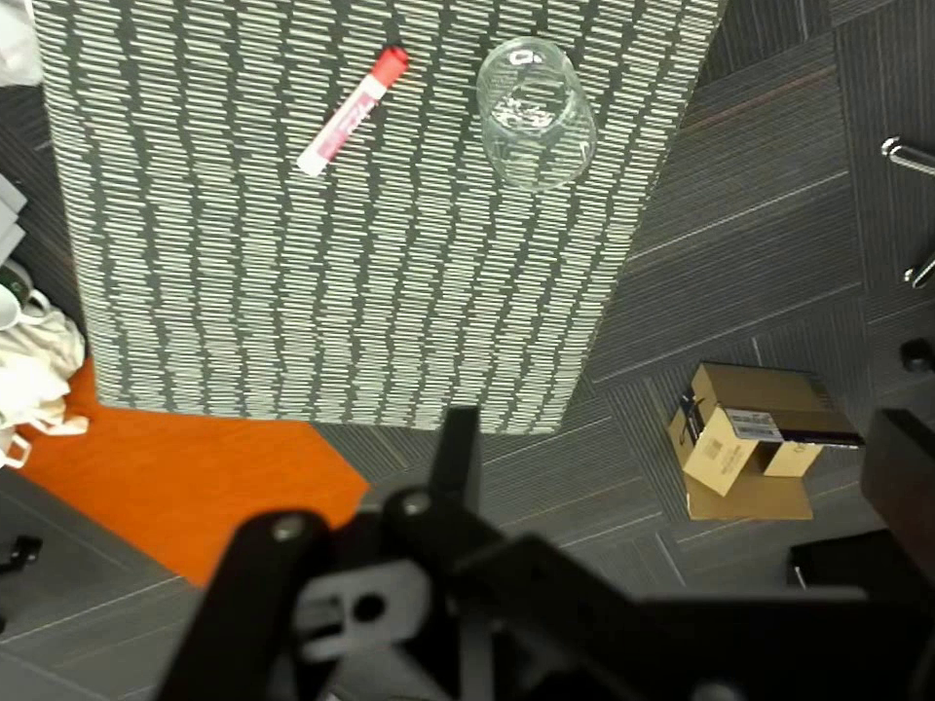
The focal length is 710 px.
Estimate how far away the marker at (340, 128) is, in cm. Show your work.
Real size ≈ 12.1 cm
Opposite edges: (306, 173), (402, 49)
Size in pixels = √((402 - 306)² + (173 - 49)²) = 157 px
Distance from the camera = focal length · real size / size in pixels = 710 · 12.1 / 157 = 54.7 cm
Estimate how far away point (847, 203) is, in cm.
138.2
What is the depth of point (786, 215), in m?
1.381
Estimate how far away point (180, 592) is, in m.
1.911
